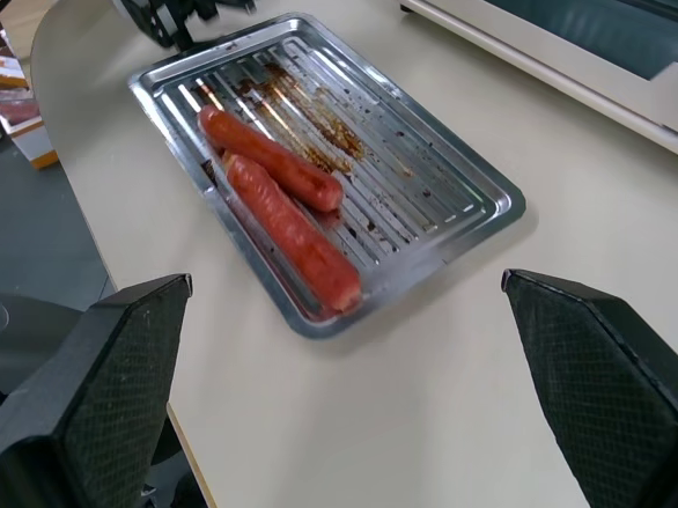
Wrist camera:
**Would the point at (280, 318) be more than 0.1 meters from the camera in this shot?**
Yep.

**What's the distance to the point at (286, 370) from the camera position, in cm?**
21.8 centimeters.

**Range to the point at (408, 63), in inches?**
14.7 inches.

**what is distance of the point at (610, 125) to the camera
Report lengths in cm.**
30.5 centimeters.

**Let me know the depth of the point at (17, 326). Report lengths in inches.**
14.4 inches.

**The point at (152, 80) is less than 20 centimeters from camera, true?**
Nope.

